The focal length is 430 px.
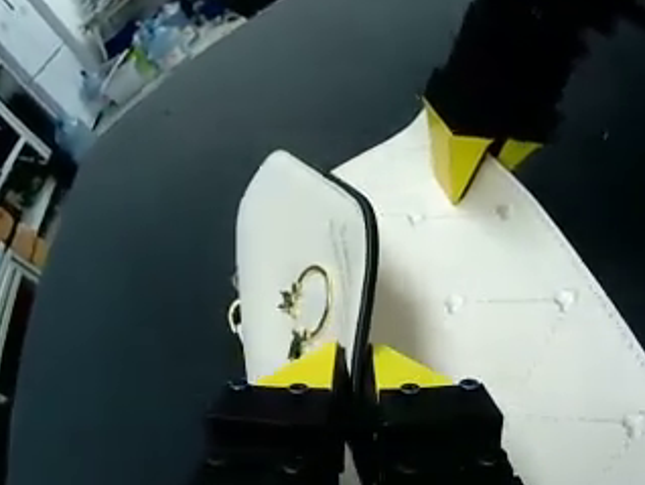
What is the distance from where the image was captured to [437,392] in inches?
3.46

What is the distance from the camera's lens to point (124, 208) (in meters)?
0.433

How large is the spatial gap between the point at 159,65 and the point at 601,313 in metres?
4.023

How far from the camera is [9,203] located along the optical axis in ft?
10.227

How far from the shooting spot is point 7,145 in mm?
2943

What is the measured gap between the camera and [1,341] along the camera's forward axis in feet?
2.255

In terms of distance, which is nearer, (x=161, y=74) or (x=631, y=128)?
(x=631, y=128)

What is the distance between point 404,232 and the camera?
17.6 cm

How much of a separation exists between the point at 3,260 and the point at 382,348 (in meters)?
1.003

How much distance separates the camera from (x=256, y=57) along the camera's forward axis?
0.468 metres

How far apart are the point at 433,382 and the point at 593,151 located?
0.165 metres

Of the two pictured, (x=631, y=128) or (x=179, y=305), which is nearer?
(x=631, y=128)

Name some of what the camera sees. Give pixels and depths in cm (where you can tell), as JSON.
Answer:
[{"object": "metal ring clasp", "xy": [309, 297]}, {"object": "bag", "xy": [518, 341], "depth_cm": 12.3}]

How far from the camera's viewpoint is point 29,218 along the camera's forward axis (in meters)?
3.180

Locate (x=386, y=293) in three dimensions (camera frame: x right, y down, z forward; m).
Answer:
(0.025, 0.020, 0.166)

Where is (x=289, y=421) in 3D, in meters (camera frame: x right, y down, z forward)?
(-0.007, 0.036, 0.081)

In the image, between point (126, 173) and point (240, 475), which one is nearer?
point (240, 475)

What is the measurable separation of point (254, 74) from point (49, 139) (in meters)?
3.841
